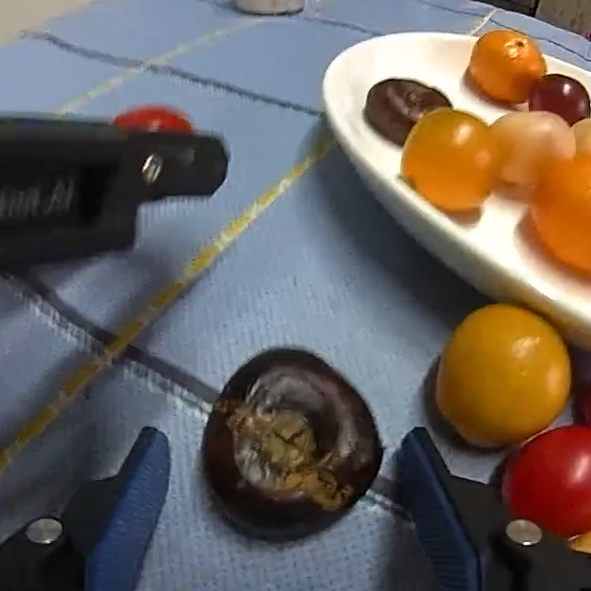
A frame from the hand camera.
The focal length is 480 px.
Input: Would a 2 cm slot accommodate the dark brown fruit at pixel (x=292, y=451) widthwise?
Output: nope
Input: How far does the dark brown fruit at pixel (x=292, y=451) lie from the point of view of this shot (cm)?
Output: around 10.6 cm
